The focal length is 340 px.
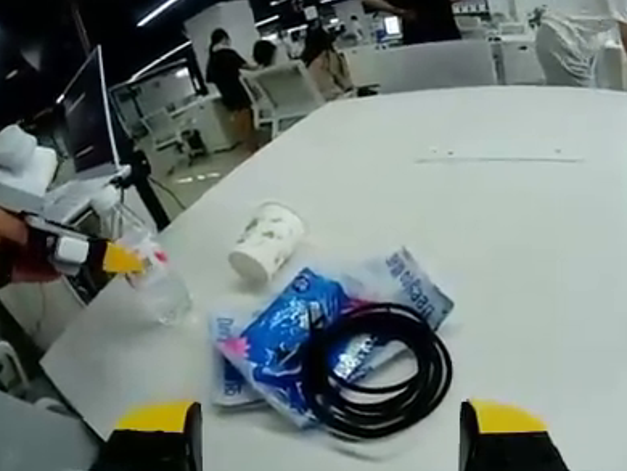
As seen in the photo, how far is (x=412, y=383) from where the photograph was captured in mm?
216

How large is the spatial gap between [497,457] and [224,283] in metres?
0.388

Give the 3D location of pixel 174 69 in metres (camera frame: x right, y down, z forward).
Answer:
(-2.222, -2.671, 4.648)

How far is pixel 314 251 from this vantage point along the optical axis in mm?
419

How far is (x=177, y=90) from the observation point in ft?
15.542

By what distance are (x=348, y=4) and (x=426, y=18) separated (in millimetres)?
3639

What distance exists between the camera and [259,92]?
2.936 meters

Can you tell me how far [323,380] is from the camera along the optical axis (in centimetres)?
23.6

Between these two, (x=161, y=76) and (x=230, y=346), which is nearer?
(x=230, y=346)

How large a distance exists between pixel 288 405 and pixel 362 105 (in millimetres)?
1004

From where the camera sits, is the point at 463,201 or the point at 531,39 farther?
the point at 531,39

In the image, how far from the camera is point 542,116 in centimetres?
60.4

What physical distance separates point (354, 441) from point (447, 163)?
0.455m

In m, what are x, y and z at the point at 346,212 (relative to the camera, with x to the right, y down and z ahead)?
(0.046, -0.032, 0.477)

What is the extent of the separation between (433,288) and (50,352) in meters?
0.557

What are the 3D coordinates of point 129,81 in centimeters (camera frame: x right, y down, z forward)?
(-291.0, -247.8, 440.6)

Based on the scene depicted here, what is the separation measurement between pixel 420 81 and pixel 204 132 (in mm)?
3776

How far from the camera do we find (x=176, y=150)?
442.7 centimetres

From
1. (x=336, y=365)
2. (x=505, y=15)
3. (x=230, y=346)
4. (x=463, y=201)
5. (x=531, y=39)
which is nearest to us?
(x=336, y=365)

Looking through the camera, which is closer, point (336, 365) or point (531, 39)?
point (336, 365)

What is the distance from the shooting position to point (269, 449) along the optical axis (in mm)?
216

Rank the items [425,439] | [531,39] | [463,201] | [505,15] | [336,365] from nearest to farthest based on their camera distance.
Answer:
[425,439] < [336,365] < [463,201] < [531,39] < [505,15]

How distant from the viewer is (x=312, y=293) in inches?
12.46
